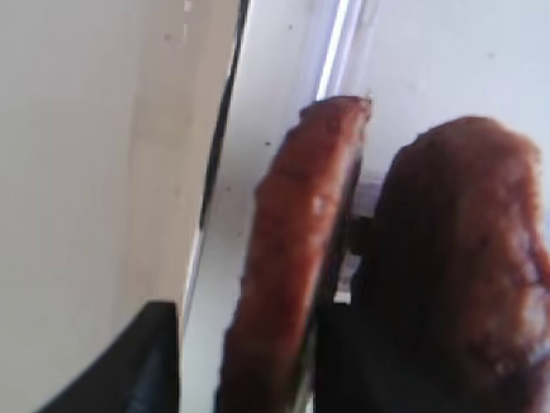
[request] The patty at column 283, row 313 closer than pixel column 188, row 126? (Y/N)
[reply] Y
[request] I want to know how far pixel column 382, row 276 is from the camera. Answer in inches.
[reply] 5.8in
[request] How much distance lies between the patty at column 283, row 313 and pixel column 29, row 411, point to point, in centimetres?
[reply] 14.2cm
